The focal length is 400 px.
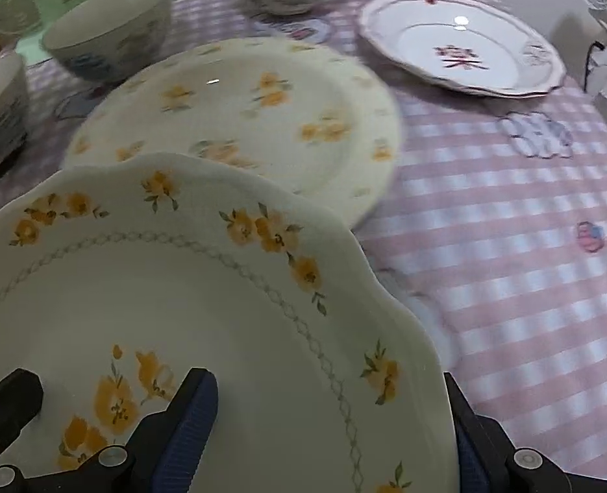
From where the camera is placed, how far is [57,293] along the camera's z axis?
0.438 feet

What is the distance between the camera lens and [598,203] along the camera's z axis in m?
0.218

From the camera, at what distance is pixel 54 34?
10.69 inches

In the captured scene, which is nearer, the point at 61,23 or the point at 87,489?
the point at 87,489

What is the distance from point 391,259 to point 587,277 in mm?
121

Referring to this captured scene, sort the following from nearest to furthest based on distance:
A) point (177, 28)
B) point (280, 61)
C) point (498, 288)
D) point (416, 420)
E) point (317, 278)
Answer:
point (416, 420), point (317, 278), point (498, 288), point (280, 61), point (177, 28)

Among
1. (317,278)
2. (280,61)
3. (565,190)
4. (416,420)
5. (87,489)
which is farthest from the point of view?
(280,61)

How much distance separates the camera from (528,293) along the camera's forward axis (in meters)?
0.188

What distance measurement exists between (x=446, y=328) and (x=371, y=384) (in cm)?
9.8

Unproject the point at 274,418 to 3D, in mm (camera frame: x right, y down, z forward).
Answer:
(-9, 50, 110)

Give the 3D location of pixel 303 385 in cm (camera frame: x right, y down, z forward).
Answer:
(0.0, 4.0, 11.0)

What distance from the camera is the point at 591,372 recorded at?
0.530 feet

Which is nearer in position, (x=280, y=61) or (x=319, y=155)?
(x=319, y=155)

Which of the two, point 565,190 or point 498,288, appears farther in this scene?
point 565,190

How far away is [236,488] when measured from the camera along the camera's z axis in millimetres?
102

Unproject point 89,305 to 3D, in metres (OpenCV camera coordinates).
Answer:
(-0.080, 0.021, 0.133)

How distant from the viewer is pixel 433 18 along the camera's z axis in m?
0.323

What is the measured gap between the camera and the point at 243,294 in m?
0.126

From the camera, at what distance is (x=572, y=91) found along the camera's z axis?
0.937 feet

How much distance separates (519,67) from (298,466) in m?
0.344

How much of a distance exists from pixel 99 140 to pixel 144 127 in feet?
0.114

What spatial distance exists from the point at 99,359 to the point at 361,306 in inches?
3.74

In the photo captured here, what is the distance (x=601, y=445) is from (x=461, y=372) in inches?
3.55
